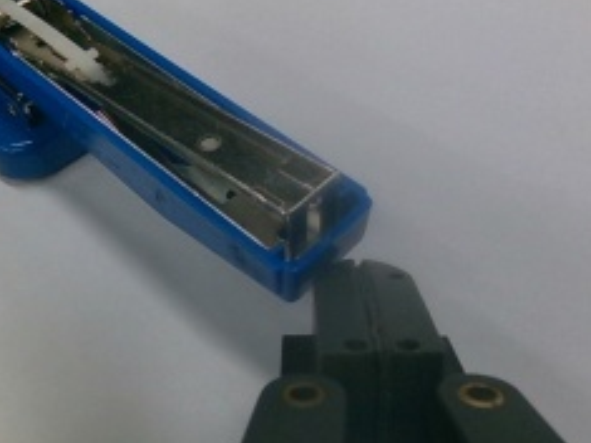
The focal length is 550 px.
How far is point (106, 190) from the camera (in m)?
0.144
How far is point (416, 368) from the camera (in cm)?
7.6
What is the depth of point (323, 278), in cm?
9.5
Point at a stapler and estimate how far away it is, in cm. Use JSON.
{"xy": [44, 89], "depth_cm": 12.0}
